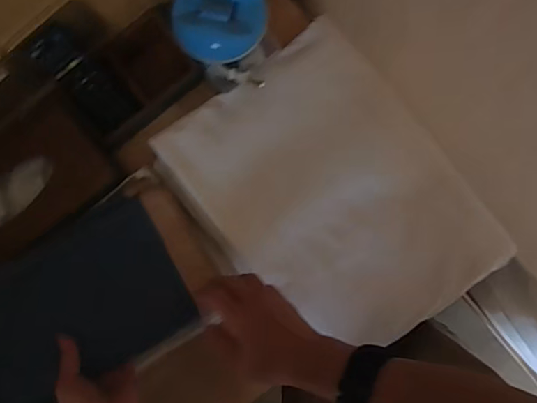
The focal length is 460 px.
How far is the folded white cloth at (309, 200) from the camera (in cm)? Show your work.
Edge pixels: (239, 86), (428, 318)
Actual span ≈ 35.1 cm
Span in the image = sqrt((428 - 239)^2 + (318 - 86)^2) = 299 px
Depth = focal length * actual span / span in the image = 460 * 35.1 / 299 = 54.0 cm
